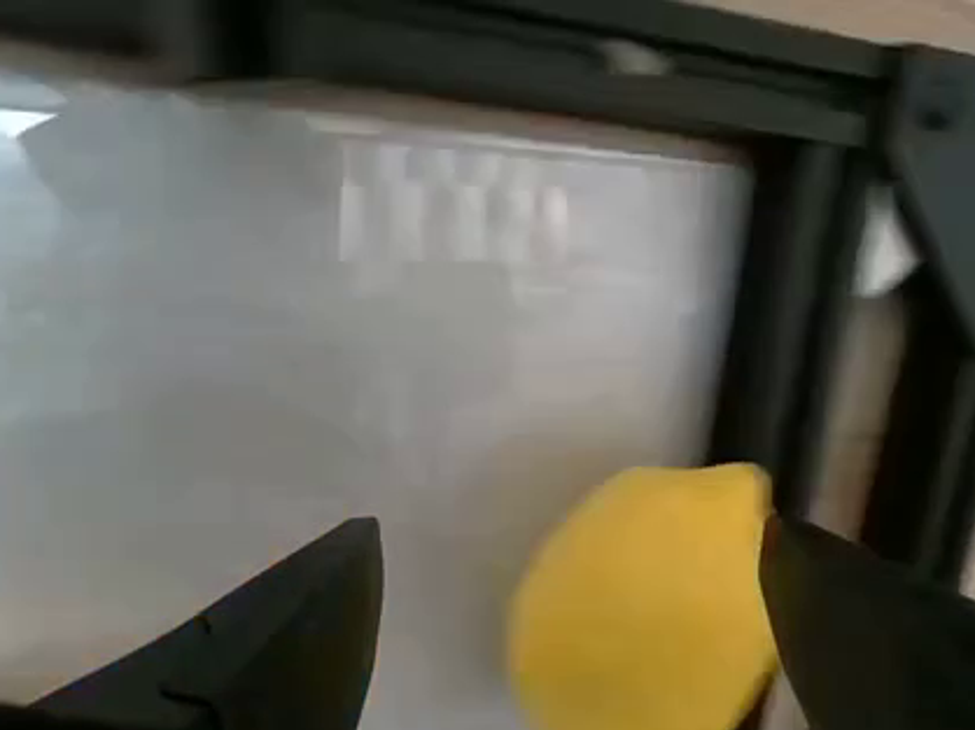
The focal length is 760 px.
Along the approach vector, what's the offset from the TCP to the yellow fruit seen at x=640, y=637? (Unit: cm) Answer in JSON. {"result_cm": 2.9}
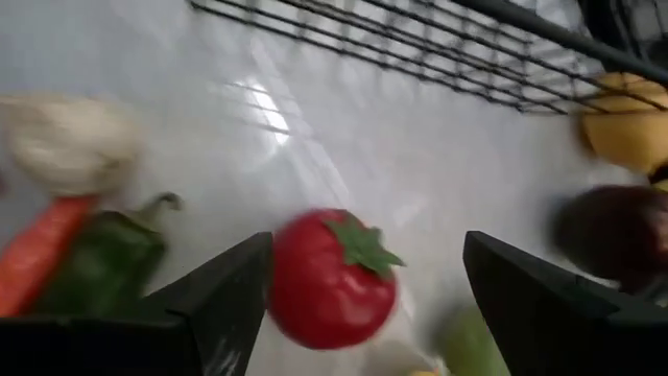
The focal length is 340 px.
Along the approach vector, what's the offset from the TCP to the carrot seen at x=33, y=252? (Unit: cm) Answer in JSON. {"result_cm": 3.5}
